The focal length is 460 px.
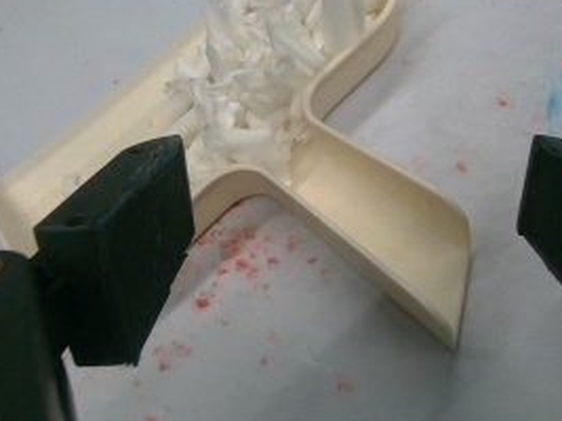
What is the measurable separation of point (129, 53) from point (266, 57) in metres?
0.110

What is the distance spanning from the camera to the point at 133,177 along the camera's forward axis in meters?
0.086

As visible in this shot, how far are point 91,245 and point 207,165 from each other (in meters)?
0.096

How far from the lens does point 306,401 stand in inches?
4.85

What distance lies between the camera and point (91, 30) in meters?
0.260

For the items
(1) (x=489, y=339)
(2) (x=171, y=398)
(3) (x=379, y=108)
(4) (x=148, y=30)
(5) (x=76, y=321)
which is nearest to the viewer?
(5) (x=76, y=321)

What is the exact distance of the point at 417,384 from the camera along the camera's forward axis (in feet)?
0.378

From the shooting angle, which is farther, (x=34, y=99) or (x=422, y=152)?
(x=34, y=99)

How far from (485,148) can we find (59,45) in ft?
0.772

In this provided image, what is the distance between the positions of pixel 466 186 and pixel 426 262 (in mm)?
28

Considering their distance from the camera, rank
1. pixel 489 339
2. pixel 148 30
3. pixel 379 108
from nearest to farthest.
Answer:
pixel 489 339 < pixel 379 108 < pixel 148 30

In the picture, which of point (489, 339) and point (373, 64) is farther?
point (373, 64)

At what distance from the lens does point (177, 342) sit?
5.73 inches

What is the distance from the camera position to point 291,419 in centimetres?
12.2

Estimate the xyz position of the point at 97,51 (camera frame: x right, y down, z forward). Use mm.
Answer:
(-95, -83, 247)

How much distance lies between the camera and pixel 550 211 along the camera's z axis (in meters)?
0.085

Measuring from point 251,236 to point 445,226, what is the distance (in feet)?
0.208

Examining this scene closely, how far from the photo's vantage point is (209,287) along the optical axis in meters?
0.151

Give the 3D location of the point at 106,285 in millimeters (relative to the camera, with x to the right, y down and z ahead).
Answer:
(-27, 11, 74)

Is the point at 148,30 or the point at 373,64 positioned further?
the point at 148,30

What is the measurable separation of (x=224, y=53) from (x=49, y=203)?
0.320 ft

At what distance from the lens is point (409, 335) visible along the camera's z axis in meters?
0.122

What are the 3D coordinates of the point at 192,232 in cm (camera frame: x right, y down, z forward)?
(-2.0, 0.5, 11.0)
